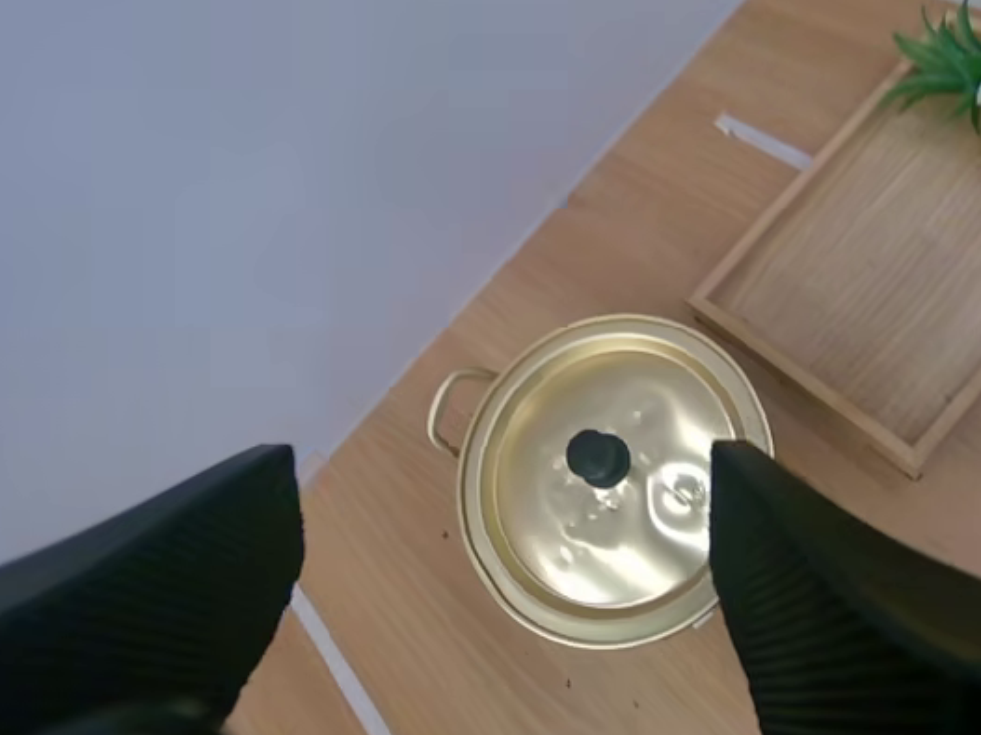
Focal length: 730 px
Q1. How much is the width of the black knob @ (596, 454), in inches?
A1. approximately 1.4 inches

